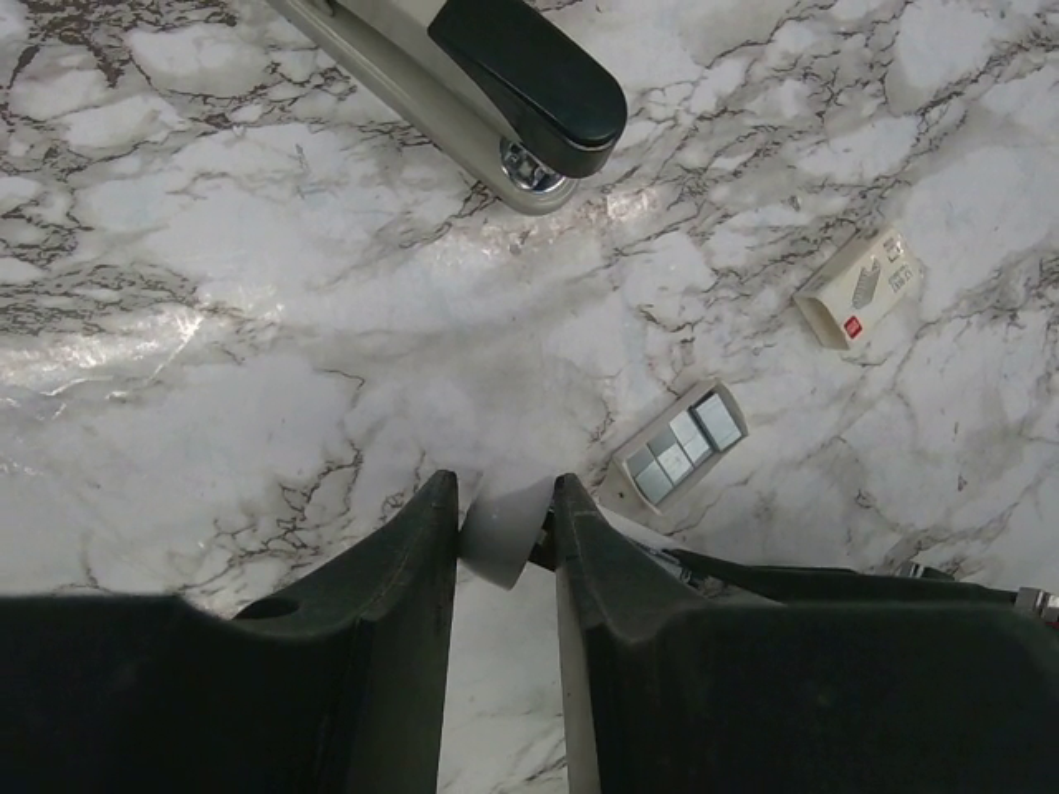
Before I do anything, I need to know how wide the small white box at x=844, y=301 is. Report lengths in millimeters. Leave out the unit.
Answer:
35
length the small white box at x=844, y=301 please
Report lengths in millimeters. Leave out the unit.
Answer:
58
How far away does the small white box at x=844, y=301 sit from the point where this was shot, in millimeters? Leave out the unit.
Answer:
289
